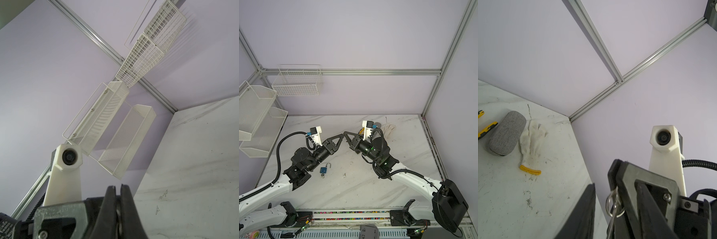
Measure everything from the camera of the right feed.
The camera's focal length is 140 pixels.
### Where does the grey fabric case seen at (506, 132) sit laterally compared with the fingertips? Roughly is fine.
It's 12 inches to the left.

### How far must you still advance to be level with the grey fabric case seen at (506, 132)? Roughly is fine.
Roughly 10 inches ahead of the tips.

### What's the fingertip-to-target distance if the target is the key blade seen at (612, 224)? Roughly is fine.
2 inches in a straight line.

